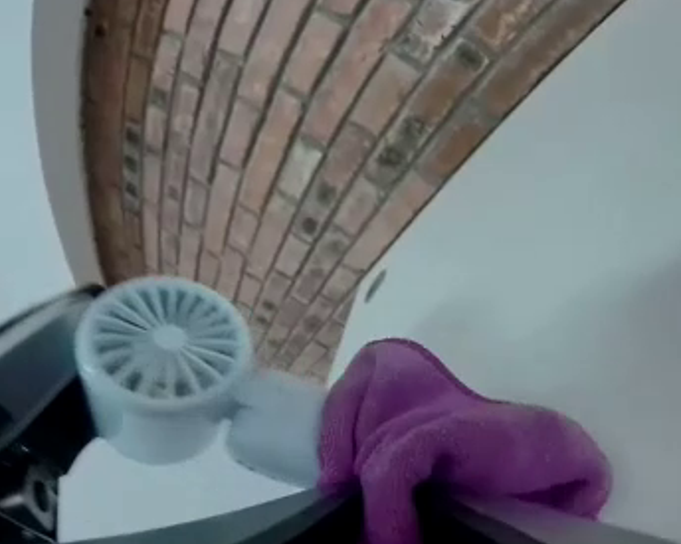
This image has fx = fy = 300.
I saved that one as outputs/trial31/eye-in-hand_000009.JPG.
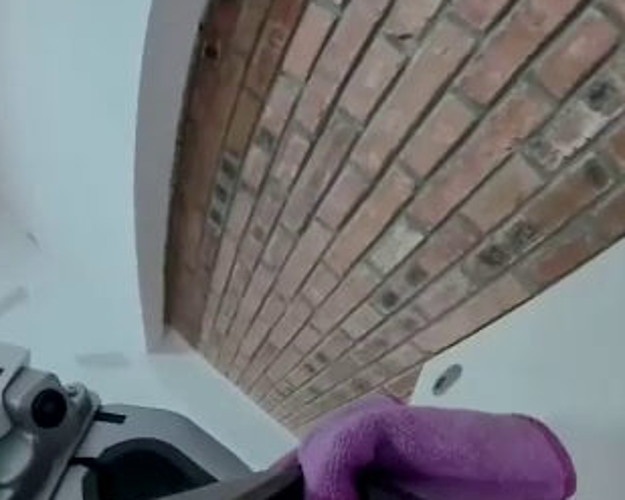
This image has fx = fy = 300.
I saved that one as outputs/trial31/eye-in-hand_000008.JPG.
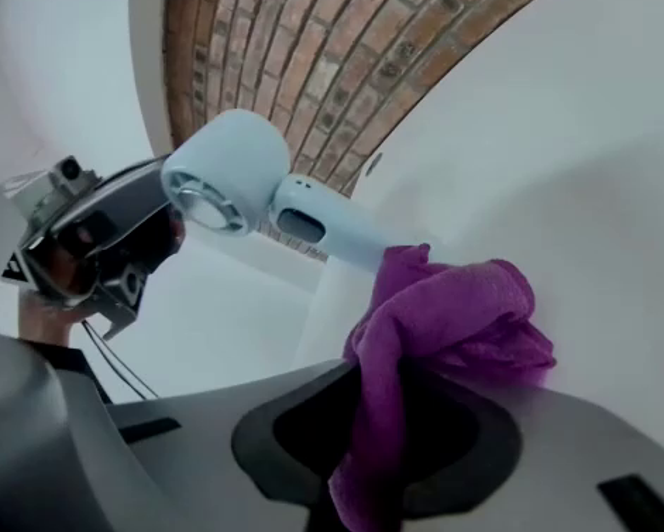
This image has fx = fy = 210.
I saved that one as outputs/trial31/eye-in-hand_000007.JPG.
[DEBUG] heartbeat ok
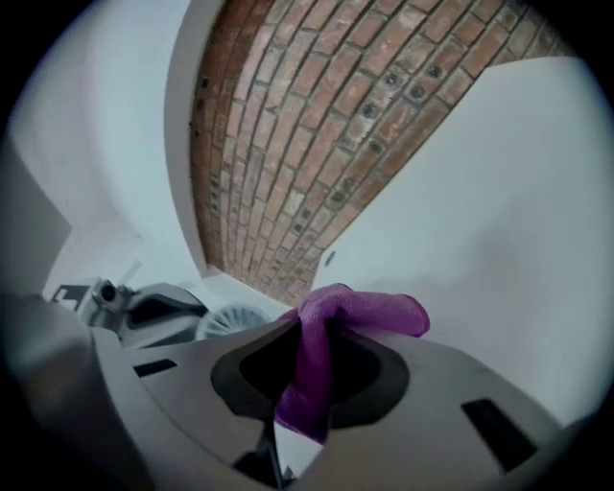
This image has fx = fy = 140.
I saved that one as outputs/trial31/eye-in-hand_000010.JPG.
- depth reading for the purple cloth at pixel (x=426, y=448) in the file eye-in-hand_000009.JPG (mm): 84
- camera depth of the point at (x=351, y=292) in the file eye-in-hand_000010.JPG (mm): 101
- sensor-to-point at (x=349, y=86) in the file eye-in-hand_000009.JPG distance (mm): 407
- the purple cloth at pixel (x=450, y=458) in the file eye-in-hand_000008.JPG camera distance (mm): 75
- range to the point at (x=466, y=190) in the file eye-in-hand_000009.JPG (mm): 361
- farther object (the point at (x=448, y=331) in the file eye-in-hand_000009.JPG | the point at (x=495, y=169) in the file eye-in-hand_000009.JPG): point at (x=495, y=169) in the file eye-in-hand_000009.JPG
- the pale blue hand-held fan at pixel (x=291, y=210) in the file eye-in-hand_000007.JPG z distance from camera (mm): 121
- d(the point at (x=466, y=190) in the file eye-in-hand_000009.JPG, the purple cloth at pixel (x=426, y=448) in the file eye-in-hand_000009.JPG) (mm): 346
